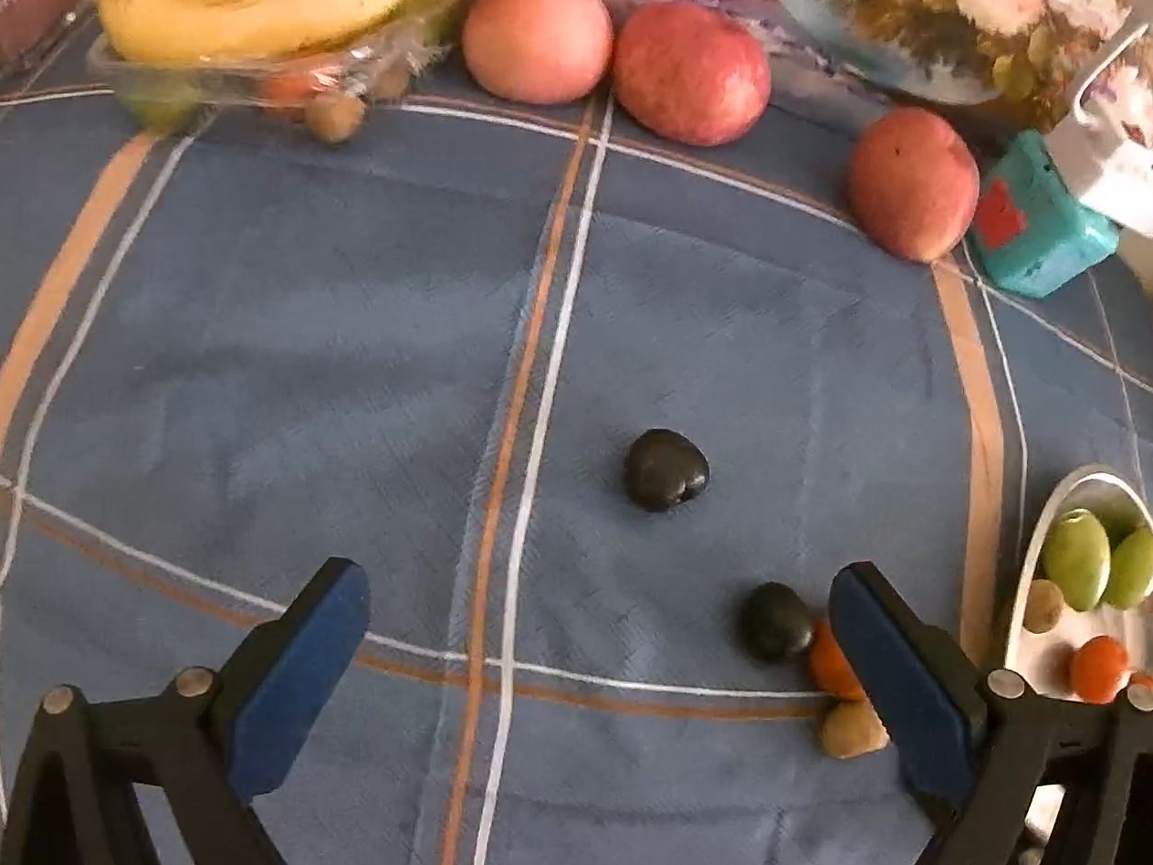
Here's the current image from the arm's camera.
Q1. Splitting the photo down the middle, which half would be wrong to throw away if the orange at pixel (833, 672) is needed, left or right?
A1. right

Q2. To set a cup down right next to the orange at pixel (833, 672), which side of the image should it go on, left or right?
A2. right

